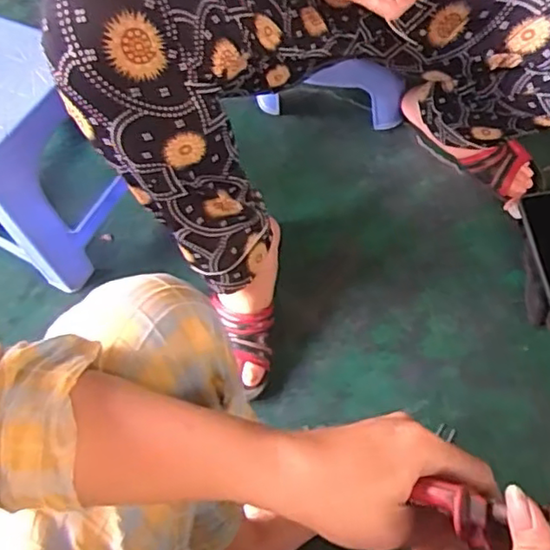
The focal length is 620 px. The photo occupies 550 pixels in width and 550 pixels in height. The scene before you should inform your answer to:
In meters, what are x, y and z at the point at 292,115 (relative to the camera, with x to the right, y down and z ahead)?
(0.030, -0.264, 0.997)

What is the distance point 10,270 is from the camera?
970 mm

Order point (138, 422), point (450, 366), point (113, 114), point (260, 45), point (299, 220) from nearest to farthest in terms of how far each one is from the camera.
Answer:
point (138, 422)
point (113, 114)
point (260, 45)
point (450, 366)
point (299, 220)

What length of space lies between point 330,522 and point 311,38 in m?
0.555

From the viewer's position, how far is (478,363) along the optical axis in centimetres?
80.4

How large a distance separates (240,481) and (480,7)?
55.4cm

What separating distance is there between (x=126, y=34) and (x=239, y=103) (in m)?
0.523

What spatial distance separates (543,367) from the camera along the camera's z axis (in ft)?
2.577

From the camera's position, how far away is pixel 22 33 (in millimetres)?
787

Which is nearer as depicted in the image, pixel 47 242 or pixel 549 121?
pixel 549 121

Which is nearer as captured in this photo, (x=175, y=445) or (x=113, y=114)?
(x=175, y=445)

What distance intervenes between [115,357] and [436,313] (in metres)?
0.512

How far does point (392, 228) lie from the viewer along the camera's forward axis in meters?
0.897

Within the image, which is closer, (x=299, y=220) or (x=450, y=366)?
(x=450, y=366)

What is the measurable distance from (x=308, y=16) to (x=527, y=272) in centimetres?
44.9

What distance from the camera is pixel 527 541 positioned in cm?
29.4

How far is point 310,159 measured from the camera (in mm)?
959

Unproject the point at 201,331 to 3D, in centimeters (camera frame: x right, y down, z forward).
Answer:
(-5.2, 3.9, 46.2)

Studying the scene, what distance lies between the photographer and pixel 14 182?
0.761 meters

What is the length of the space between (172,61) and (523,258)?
55.8 centimetres

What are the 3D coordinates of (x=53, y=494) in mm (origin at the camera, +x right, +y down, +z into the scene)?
(-121, 119, 371)

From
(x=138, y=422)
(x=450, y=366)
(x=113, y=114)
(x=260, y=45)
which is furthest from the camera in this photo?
(x=450, y=366)

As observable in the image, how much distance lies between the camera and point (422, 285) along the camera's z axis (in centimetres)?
85.0
